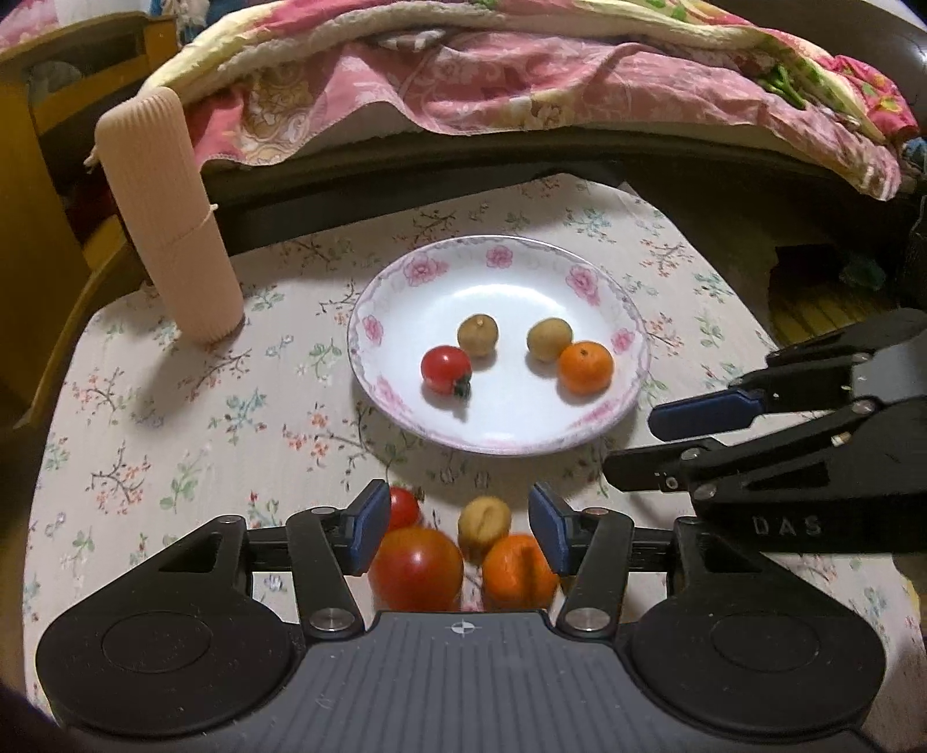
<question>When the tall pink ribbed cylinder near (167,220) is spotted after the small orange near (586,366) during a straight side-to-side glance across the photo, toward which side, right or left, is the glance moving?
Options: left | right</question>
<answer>left</answer>
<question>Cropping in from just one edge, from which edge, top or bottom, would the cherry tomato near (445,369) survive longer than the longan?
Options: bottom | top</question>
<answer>bottom</answer>
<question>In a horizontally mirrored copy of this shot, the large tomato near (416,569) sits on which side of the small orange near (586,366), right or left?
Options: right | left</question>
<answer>right</answer>
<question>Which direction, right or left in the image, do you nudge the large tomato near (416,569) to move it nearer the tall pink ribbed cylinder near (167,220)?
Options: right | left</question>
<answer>left</answer>
